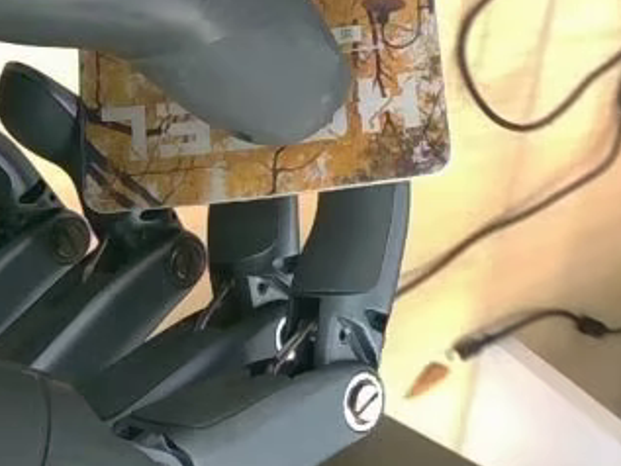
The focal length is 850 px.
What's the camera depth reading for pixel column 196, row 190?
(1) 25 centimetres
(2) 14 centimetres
2

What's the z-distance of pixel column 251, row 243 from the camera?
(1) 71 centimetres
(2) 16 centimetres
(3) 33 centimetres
2

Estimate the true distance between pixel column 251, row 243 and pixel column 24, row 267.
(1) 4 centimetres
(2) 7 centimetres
1

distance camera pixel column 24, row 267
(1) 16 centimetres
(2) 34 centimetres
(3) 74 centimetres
1

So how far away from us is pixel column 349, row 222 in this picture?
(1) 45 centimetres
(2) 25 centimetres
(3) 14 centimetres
3

